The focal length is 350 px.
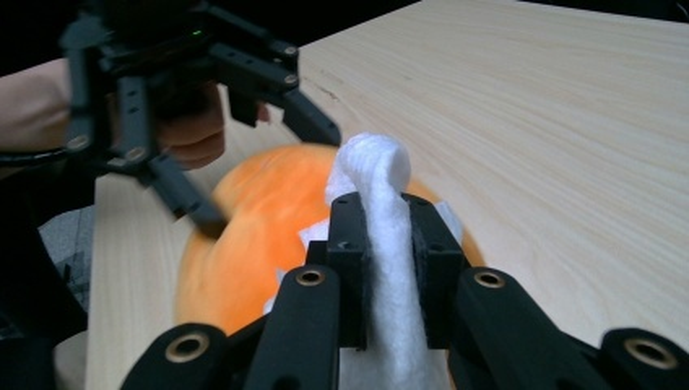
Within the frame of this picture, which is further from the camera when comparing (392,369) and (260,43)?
(260,43)

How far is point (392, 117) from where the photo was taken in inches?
13.52

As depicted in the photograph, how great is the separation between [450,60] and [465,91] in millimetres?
80

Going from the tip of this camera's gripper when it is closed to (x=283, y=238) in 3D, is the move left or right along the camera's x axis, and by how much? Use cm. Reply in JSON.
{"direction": "left", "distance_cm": 2.7}

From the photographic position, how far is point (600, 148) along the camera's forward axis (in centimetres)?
25.4

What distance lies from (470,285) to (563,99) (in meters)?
0.31

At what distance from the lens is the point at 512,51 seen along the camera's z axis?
1.309 feet

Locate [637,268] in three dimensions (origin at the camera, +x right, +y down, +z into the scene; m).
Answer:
(0.153, 0.039, 0.182)

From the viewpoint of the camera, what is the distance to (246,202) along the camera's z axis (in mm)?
132

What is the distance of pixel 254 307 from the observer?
0.315 feet

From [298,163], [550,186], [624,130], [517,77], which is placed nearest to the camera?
[298,163]

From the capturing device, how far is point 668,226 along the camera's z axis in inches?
7.74

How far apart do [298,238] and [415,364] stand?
1.90 inches

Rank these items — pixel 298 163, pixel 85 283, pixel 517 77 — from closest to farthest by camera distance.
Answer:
pixel 298 163 → pixel 517 77 → pixel 85 283

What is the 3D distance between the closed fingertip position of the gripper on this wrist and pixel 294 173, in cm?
4.1

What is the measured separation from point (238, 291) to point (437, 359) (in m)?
0.06

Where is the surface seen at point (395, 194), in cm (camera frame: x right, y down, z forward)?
(1.4, 0.0, 9.6)

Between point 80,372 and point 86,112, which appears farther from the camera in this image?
point 80,372

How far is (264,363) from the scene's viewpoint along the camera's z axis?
0.05 metres

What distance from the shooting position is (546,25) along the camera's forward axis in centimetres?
43.5

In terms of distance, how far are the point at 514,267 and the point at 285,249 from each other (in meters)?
0.15

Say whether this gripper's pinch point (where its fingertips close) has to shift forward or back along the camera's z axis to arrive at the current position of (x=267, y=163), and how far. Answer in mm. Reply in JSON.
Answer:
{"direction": "forward", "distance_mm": 44}

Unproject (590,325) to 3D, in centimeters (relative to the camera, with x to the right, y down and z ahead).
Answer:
(11.7, 6.2, 16.6)

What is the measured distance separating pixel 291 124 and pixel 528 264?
0.498 ft

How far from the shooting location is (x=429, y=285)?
7.5 centimetres

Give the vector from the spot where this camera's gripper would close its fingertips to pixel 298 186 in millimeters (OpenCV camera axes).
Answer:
(-25, -10, 16)

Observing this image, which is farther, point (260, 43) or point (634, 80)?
point (634, 80)
